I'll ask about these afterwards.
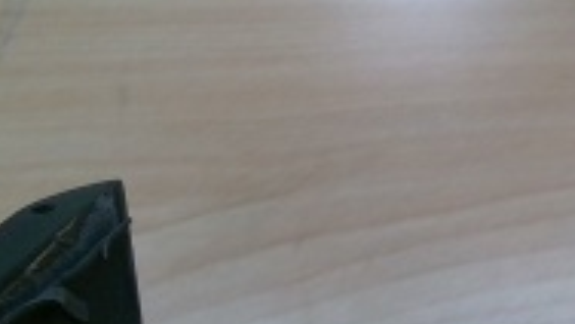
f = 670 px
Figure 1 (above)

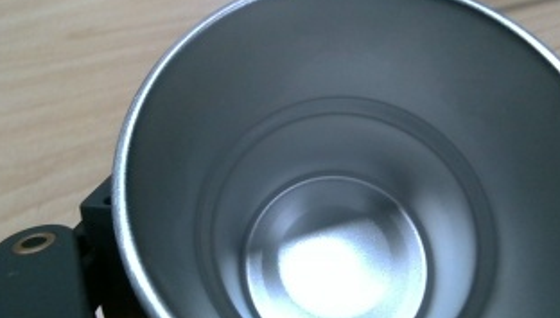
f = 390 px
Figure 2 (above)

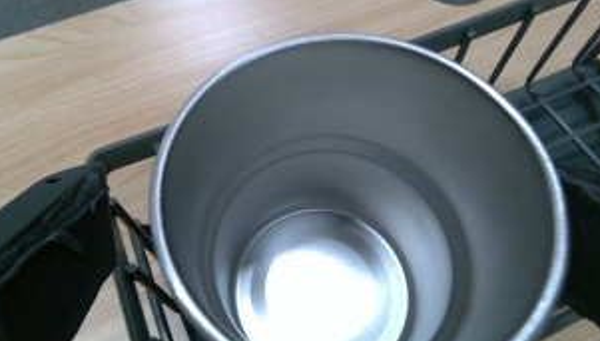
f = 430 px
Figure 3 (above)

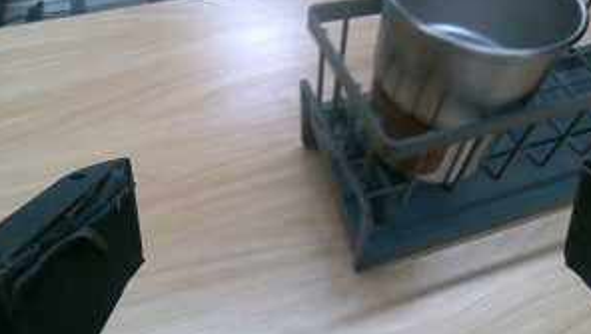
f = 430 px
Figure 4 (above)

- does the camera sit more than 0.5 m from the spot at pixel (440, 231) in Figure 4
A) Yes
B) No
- B
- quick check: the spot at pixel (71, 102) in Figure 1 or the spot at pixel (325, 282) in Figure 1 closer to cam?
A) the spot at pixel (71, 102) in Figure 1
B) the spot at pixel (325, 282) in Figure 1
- B
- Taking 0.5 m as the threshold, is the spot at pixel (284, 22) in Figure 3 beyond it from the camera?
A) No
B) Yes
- A
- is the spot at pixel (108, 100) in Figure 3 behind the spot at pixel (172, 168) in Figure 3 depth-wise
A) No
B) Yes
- B
